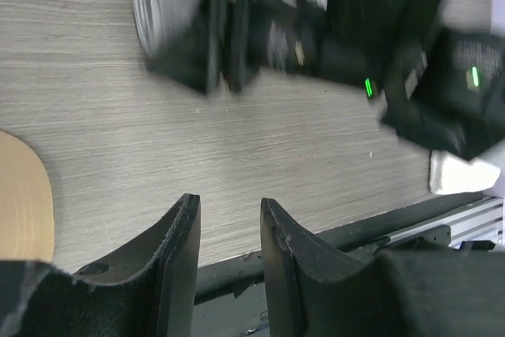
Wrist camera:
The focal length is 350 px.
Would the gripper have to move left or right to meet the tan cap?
Going by the photo, left.
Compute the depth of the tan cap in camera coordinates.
It's about 268 millimetres away.
